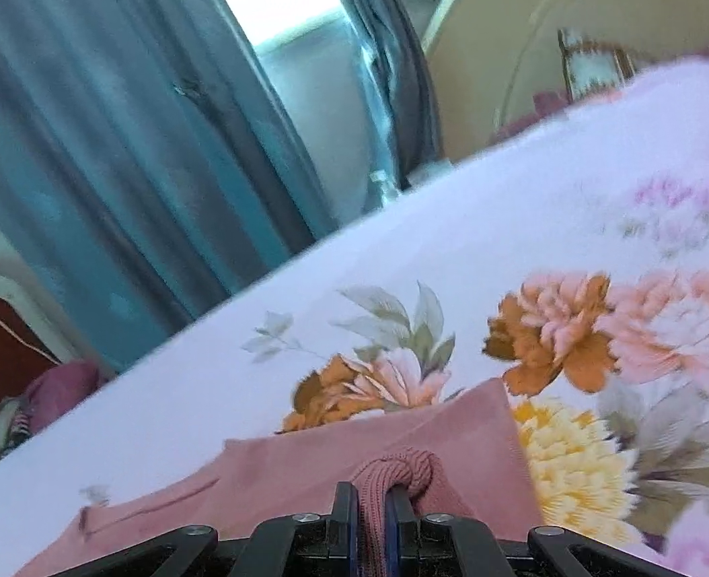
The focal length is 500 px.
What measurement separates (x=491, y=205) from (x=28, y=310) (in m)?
1.460

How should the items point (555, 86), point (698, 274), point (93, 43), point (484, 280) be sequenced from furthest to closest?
point (555, 86) → point (93, 43) → point (484, 280) → point (698, 274)

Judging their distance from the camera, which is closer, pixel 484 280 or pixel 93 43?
pixel 484 280

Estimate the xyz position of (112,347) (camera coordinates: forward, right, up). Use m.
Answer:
(1.402, -0.738, -0.157)

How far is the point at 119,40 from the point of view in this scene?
105.1 centimetres

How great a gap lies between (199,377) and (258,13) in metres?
1.072

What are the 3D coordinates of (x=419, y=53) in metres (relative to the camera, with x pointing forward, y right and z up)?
(1.180, 0.158, 0.604)

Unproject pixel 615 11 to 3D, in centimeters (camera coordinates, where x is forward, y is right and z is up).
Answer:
(119.6, 75.2, 86.8)

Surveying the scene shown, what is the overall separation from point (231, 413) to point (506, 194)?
32.6 centimetres

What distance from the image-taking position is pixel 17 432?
123.9 cm

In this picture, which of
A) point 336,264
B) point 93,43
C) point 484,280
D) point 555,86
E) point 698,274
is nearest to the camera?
point 698,274

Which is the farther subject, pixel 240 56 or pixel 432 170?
pixel 432 170

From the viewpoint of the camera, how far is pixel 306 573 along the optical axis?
0.281 feet

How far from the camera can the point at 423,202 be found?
0.531 meters

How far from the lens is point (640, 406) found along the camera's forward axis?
24.1 cm

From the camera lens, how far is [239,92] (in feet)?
3.727

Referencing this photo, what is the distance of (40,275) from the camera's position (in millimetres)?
1268

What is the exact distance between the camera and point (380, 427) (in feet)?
1.034

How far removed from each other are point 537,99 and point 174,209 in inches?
41.13

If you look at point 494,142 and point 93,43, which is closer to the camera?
point 93,43

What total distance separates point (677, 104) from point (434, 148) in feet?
2.759

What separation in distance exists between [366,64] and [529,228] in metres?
0.945

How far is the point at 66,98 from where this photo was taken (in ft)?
3.574
